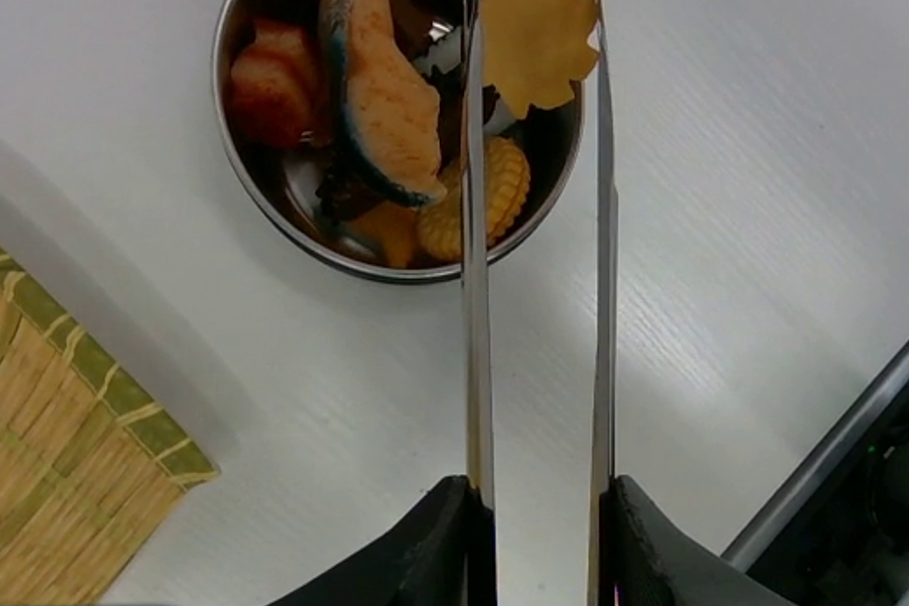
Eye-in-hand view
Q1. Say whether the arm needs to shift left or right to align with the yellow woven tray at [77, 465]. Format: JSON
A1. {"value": "left"}

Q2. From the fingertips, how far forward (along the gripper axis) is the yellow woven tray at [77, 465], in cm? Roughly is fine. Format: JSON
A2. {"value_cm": 6}

